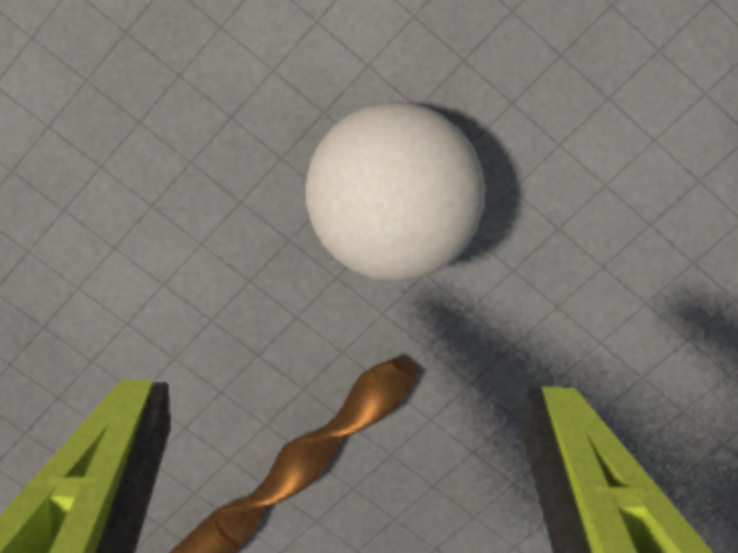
Q1. Please state the horizontal and vertical adjustment that aligns the gripper's axis with the drill bit. Give it in mm.
A1. left 19 and down 91

Q2. what's the side-to-side gap from the fingers to the ball
Give it in mm.
A2. right 9

Q3. On which side, left or right, of the fingers is the spot at pixel column 698, row 322?
A3. right

Q4. Give the end-effector-frame move to the spot at pixel column 246, row 95, all three parts. Give it in mm.
A4. left 25, up 15 and forward 103

Q5. How far back from the lens is the ball (mm)?
A5. 200

